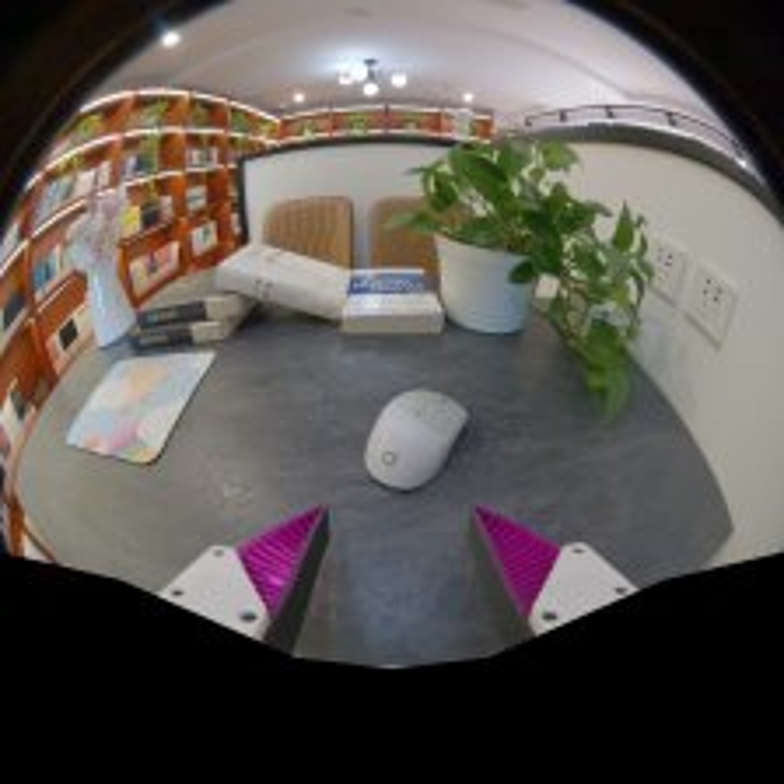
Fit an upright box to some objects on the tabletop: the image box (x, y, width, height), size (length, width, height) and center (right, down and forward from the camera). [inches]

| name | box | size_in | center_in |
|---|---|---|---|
| white computer mouse | [364, 388, 105, 102] | [3.6, 2.4, 1.5] | [0.8, 1.5, 9.9] |

